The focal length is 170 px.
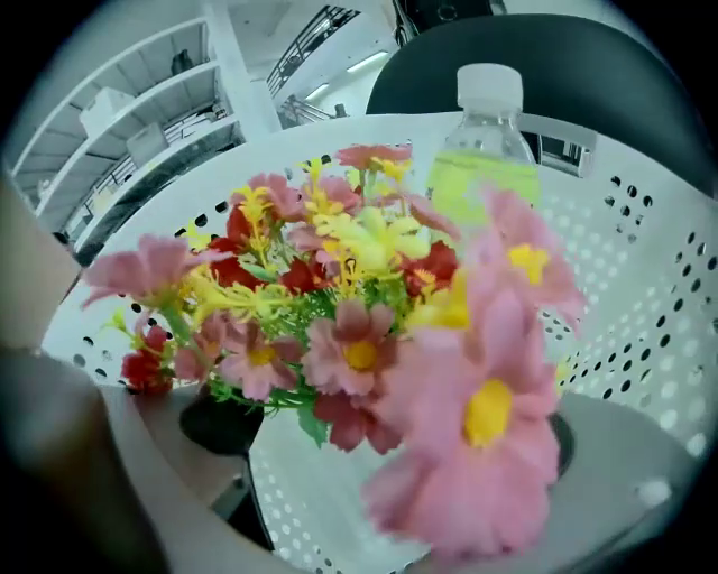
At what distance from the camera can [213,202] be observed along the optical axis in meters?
0.751

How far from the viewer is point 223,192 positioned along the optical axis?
798 millimetres
